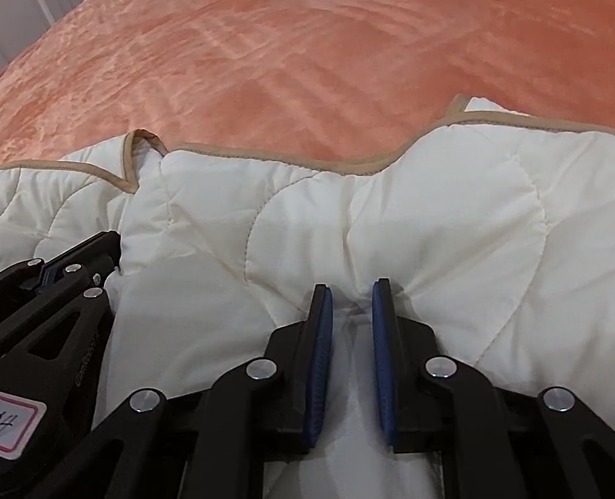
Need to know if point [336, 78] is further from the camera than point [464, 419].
Yes
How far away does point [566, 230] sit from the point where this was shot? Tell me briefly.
Approximately 9.4 centimeters.
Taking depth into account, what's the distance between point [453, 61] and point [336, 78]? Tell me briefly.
Estimated: 6.9 centimeters.
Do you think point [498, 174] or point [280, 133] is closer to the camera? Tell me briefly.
Looks like point [498, 174].
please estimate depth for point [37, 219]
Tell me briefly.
17.3 centimeters or so.
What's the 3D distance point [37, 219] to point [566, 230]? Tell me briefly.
About 23.5 centimeters.
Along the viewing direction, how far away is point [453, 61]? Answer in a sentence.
Point [453, 61] sits about 19.0 centimeters away.
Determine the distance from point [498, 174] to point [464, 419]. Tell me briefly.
About 7.6 centimeters.
